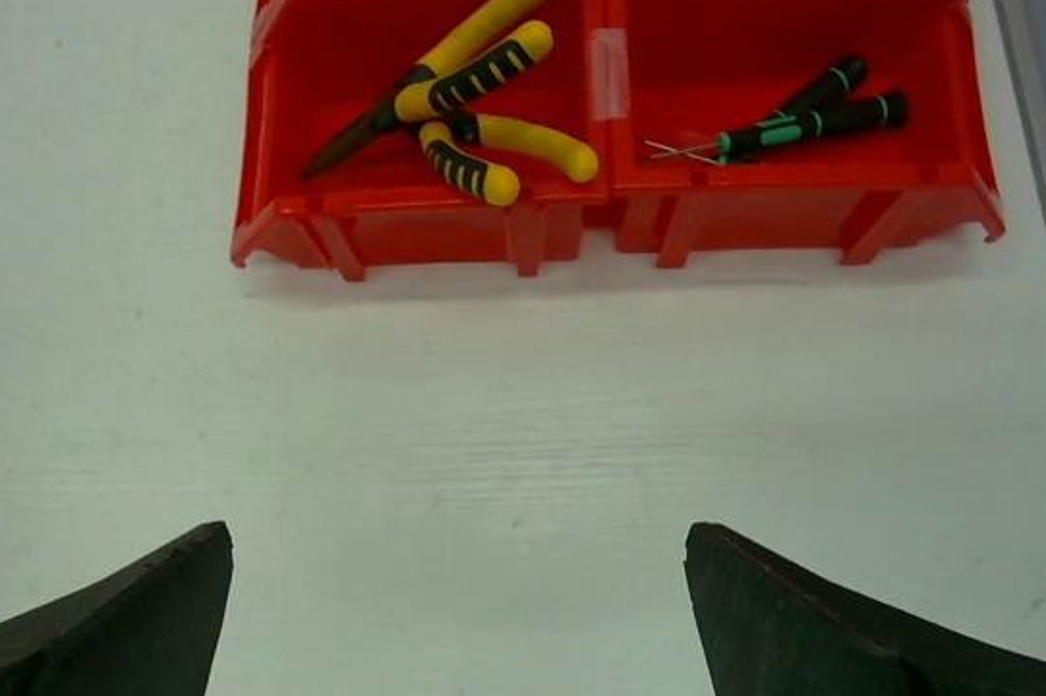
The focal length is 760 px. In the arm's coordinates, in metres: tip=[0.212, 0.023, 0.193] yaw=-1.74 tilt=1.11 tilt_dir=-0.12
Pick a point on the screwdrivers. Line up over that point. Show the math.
Screwdrivers: at (799, 120)
Going straight down, the gripper lands at: (507, 594)
Gap right in the image ≈ 0.147 m
Gap up in the image ≈ 0.216 m
Image right, in the arm's axes = (cos(yaw), sin(yaw)) = (cos(-1.74), sin(-1.74)) = (-0.168, -0.986)
Image up, in the arm's axes = (-sin(yaw), cos(yaw)) = (0.986, -0.168)
Move = gap right × image right + gap up × image up = 0.147 × (-0.168, -0.986) + 0.216 × (0.986, -0.168) = (0.188, -0.181) m
Target = tip + move = (0.212, 0.023) + (0.188, -0.181) = (0.400, -0.158) m
Length of the move = √(0.188² + (-0.181)²) = 0.261 m
Lined up before moving (within 0.02 m)? 0.261 ≥ 0.02, so no
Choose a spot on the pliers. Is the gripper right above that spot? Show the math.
Pliers: at (461, 93)
Going straight down, the gripper lands at: (507, 594)
Gap right in the image ≈ -0.009 m
Gap up in the image ≈ 0.193 m
Image right, in the arm's axes = (cos(yaw), sin(yaw)) = (cos(-1.74), sin(-1.74)) = (-0.168, -0.986)
Image up, in the arm's axes = (-sin(yaw), cos(yaw)) = (0.986, -0.168)
Move = gap right × image right + gap up × image up = -0.009 × (-0.168, -0.986) + 0.193 × (0.986, -0.168) = (0.192, -0.024) m
Target = tip + move = (0.212, 0.023) + (0.192, -0.024) = (0.404, -0.001) m
Length of the move = √(0.192² + (-0.024)²) = 0.193 m
Lined up (within 0.02 m)? 0.193 ≥ 0.02, so no
